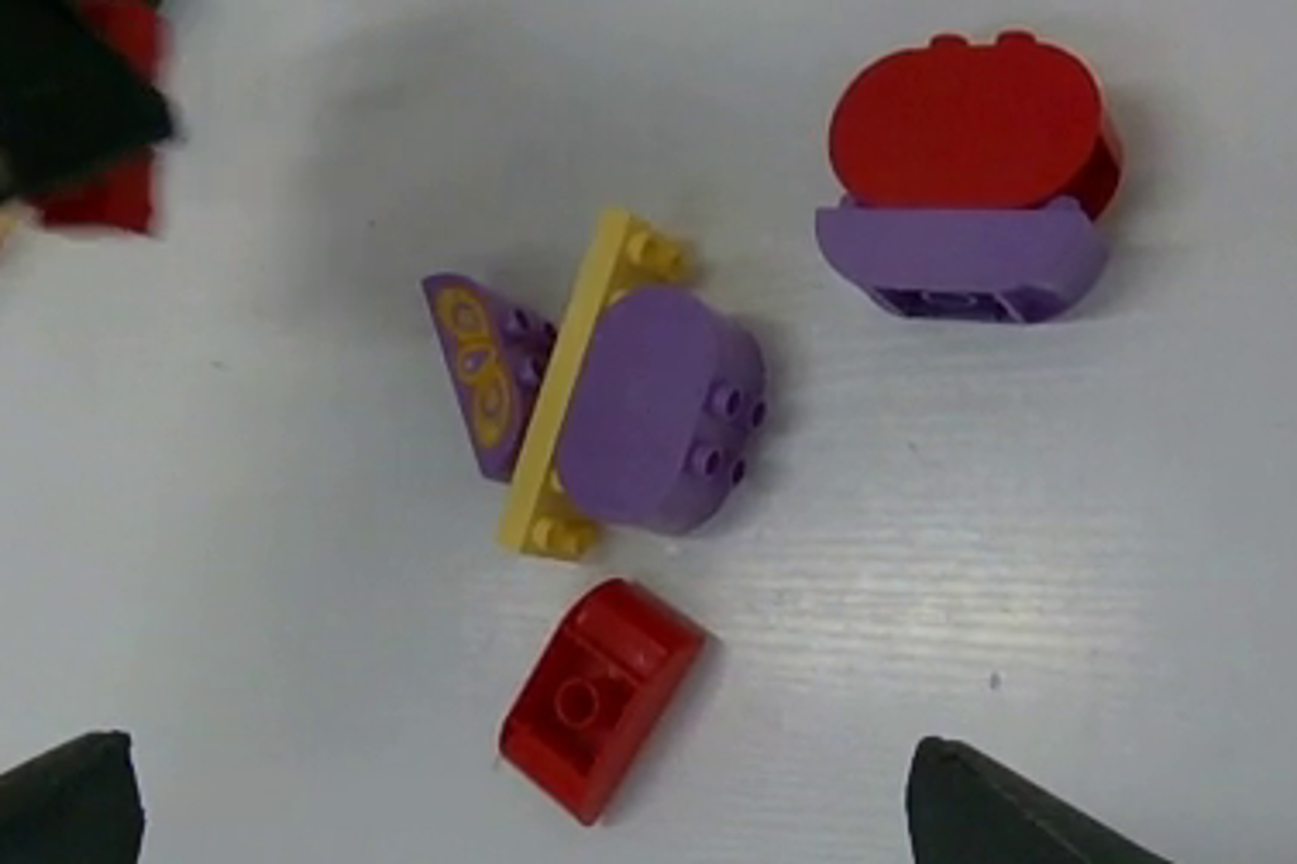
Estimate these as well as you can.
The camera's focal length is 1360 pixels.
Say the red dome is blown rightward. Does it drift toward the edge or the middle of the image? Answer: the edge
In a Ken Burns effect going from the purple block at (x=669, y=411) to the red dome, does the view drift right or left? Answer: right
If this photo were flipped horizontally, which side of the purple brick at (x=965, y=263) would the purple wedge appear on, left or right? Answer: right
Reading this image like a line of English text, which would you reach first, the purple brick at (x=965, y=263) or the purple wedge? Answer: the purple wedge
